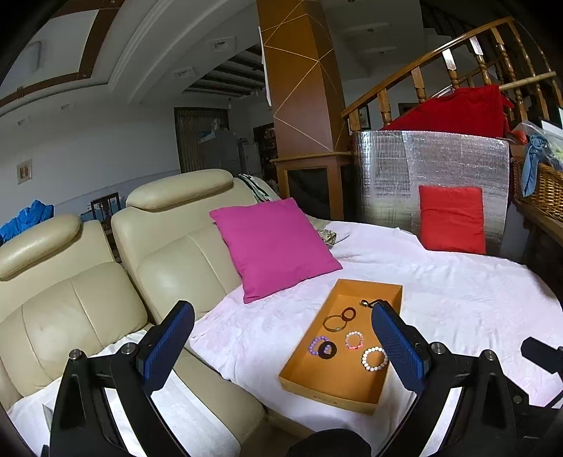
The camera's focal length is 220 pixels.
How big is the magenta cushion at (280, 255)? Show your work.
True size ≈ 34.4 cm
Edges: (261, 202), (292, 286)
Size in pixels = √((292 - 261)² + (286 - 202)²) = 90 px
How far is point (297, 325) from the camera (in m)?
0.561
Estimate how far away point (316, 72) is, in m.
0.937
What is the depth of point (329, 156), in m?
1.101
